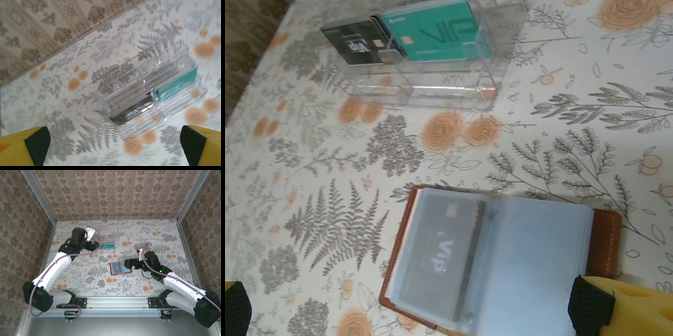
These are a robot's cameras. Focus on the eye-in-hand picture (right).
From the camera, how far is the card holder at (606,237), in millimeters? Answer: Around 189 millimeters.
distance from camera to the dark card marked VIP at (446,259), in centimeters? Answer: Around 23.9 centimeters.
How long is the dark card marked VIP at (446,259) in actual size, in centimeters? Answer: Around 8.2 centimeters.
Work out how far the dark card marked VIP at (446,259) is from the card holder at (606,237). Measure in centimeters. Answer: Around 10.3 centimeters.
